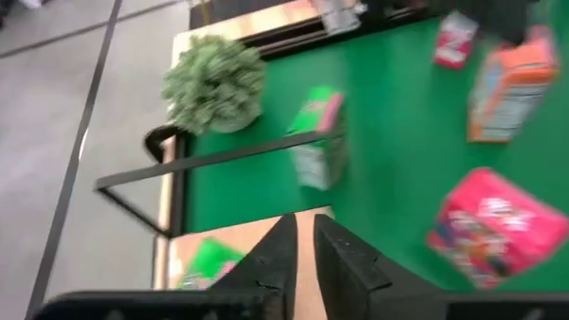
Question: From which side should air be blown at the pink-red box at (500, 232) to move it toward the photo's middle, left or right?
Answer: right

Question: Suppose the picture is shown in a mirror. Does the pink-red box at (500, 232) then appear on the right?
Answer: no

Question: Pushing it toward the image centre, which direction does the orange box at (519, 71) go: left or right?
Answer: left

